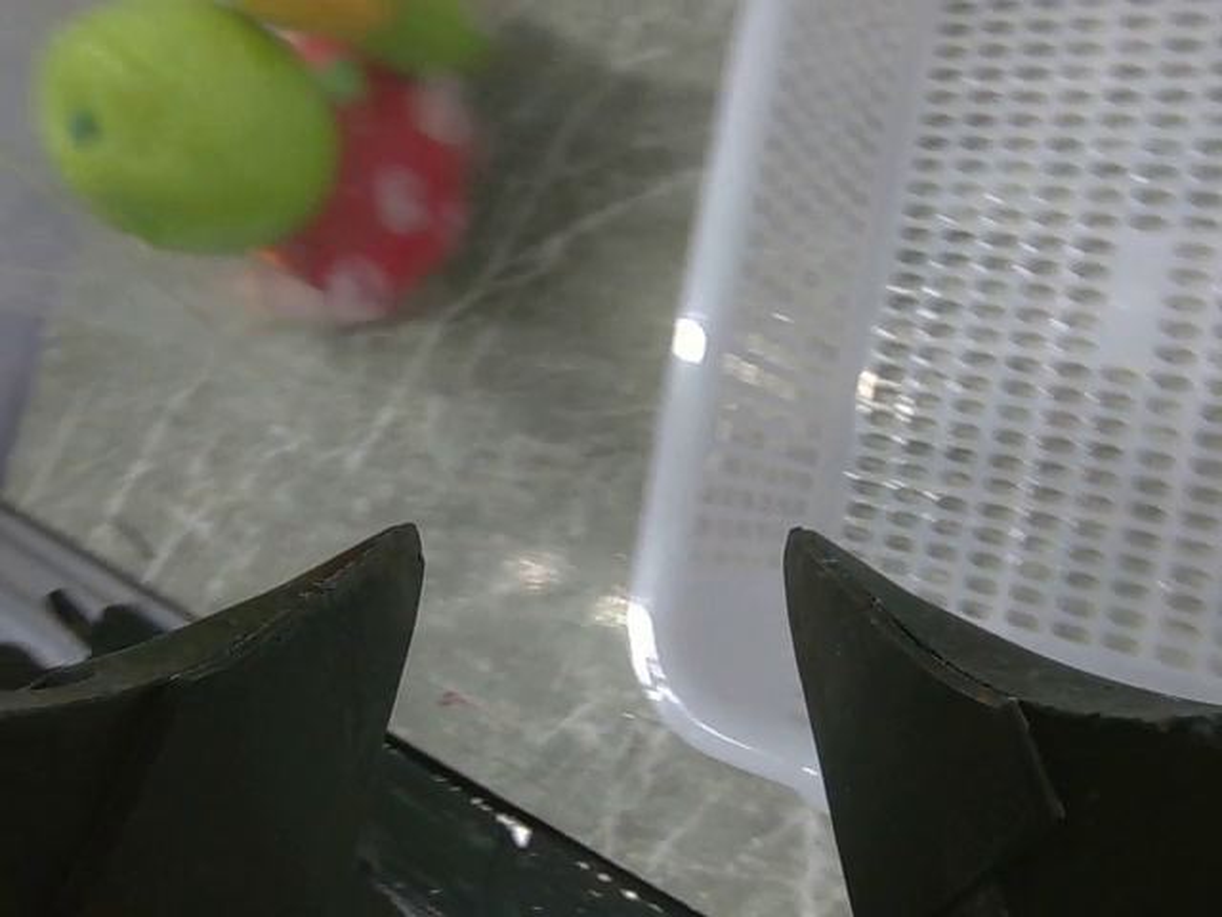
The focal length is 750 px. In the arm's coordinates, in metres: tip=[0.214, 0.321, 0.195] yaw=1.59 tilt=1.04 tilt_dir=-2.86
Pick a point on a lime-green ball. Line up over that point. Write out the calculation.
Lime-green ball: pixel (184, 123)
Where the gripper would land: (750, 544)
Gap right in the picture ~ -0.137 m
Gap up in the picture ~ 0.123 m
Picture right, in the arm's axes = (cos(yaw), sin(yaw)) = (cos(1.59), sin(1.59)) = (-0.019, 1.000)
Picture up, in the arm's axes = (-sin(yaw), cos(yaw)) = (-1.000, -0.019)
Move = gap right * picture right + gap up * picture up = -0.137 * (-0.019, 1.000) + 0.123 * (-1.000, -0.019) = (-0.120, -0.139) m
New position = tip + move = (0.214, 0.321) + (-0.120, -0.139) = (0.094, 0.182) m
Distance to move = sqrt((-0.120)**2 + (-0.139)**2) = 0.184 m
Lined up to begin with (within 0.02 m)? 0.184 >= 0.02, so no
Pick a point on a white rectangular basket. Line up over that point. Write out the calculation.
White rectangular basket: pixel (948, 348)
Where the gripper would land: (750, 544)
Gap right in the picture ~ 0.062 m
Gap up in the picture ~ 0.078 m
Picture right, in the arm's axes = (cos(yaw), sin(yaw)) = (cos(1.59), sin(1.59)) = (-0.019, 1.000)
Picture up, in the arm's axes = (-sin(yaw), cos(yaw)) = (-1.000, -0.019)
Move = gap right * picture right + gap up * picture up = 0.062 * (-0.019, 1.000) + 0.078 * (-1.000, -0.019) = (-0.079, 0.061) m
New position = tip + move = (0.214, 0.321) + (-0.079, 0.061) = (0.135, 0.382) m
Distance to move = sqrt((-0.079)**2 + 0.061**2) = 0.100 m
Lined up to begin with (within 0.02 m)? 0.100 >= 0.02, so no
